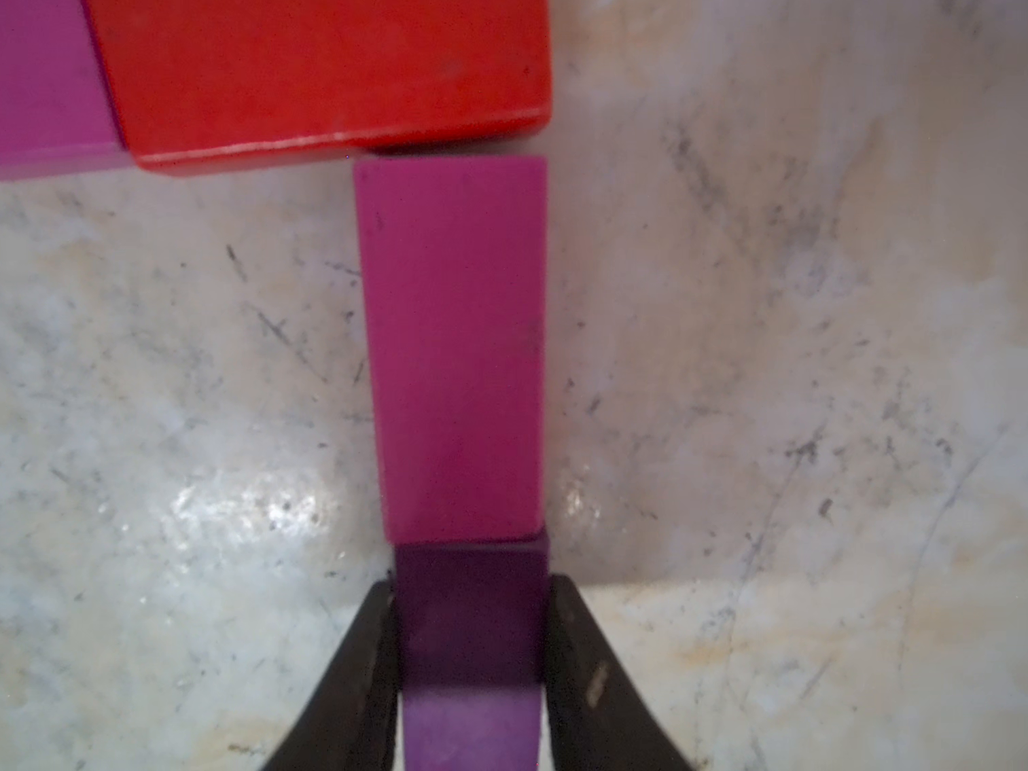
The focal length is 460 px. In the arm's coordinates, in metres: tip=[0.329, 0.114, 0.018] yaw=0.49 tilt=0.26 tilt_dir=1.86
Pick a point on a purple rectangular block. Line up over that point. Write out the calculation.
Purple rectangular block: pixel (470, 634)
Spot straight below the gripper: (467, 619)
Offset right in the picture ≈ 0.001 m
Offset up in the picture ≈ 0.003 m
Picture right, in the arm's axes = (cos(yaw), sin(yaw)) = (cos(0.49), sin(0.49)) = (0.882, 0.471)
Picture up, in the arm's axes = (-sin(yaw), cos(yaw)) = (-0.471, 0.882)
Move = offset right × picture right + offset up × picture up = 0.001 × (0.882, 0.471) + 0.003 × (-0.471, 0.882) = (-0.001, 0.003) m
New position = tip + move = (0.329, 0.114) + (-0.001, 0.003) = (0.328, 0.117) m
Length of the move = √((-0.001)² + 0.003²) = 0.003 m
Lined up before the move (within 0.02 m)? 0.003 < 0.02, so yes
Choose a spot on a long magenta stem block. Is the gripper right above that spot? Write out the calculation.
Long magenta stem block: pixel (453, 350)
Spot straight below the gripper: (467, 619)
Offset right in the picture ≈ -0.003 m
Offset up in the picture ≈ 0.055 m
Picture right, in the arm's axes = (cos(yaw), sin(yaw)) = (cos(0.49), sin(0.49)) = (0.882, 0.471)
Picture up, in the arm's axes = (-sin(yaw), cos(yaw)) = (-0.471, 0.882)
Move = offset right × picture right + offset up × picture up = -0.003 × (0.882, 0.471) + 0.055 × (-0.471, 0.882) = (-0.029, 0.047) m
New position = tip + move = (0.329, 0.114) + (-0.029, 0.047) = (0.300, 0.161) m
Length of the move = √((-0.029)² + 0.047²) = 0.055 m
Lined up (within 0.02 m)? 0.055 ≥ 0.02, so no
